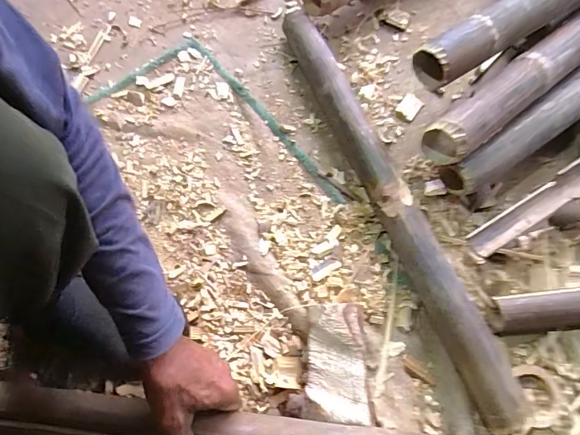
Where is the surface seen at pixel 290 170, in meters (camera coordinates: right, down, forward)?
(0.000, -0.071, 0.634)

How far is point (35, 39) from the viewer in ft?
0.89

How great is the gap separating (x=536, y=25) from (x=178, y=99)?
52.6 cm

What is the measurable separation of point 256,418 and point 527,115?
0.54 meters

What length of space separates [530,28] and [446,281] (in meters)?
0.38

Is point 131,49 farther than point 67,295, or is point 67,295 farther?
point 131,49

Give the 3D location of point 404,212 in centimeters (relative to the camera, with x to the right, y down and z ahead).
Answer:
(15.1, -0.6, 56.4)

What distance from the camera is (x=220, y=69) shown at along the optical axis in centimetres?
68.2

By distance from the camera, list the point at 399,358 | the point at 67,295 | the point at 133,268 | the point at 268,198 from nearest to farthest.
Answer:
the point at 133,268 → the point at 67,295 → the point at 399,358 → the point at 268,198

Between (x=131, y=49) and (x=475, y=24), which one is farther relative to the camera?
(x=131, y=49)

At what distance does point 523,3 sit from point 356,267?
41.7cm

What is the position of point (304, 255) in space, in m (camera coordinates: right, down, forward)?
(0.021, 0.054, 0.593)

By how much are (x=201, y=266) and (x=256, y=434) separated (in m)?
0.23

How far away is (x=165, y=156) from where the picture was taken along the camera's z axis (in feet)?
2.06

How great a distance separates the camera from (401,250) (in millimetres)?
566

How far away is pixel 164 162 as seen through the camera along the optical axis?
0.62 m

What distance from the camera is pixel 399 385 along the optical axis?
0.54 m

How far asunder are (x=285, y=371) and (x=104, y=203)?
319mm

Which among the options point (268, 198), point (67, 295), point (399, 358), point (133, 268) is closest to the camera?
point (133, 268)

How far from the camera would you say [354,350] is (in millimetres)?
502

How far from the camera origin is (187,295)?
0.56 meters

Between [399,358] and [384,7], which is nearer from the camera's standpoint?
[399,358]

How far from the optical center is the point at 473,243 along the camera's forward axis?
55.9 cm
